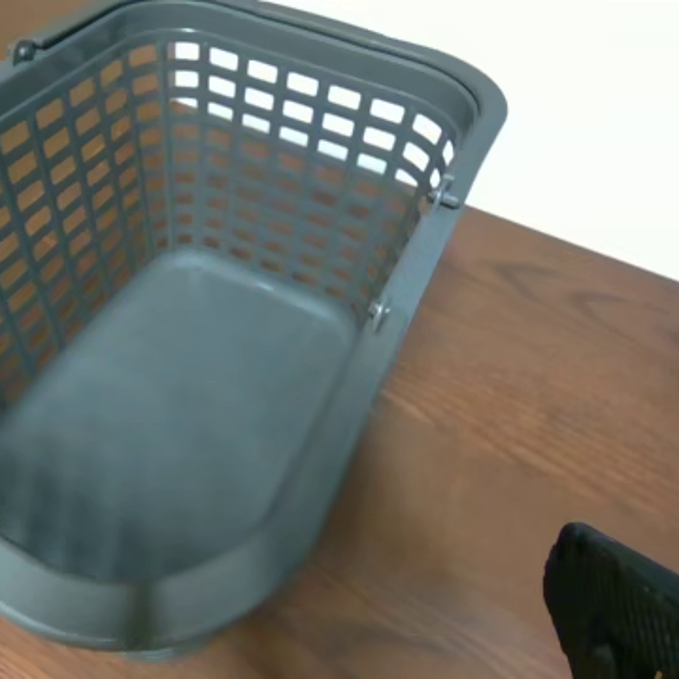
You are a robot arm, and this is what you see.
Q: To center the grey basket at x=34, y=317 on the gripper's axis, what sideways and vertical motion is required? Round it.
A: 18 cm to the left, 13 cm down
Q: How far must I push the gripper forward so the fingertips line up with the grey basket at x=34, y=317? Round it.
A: 38 cm
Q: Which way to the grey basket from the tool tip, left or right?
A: left
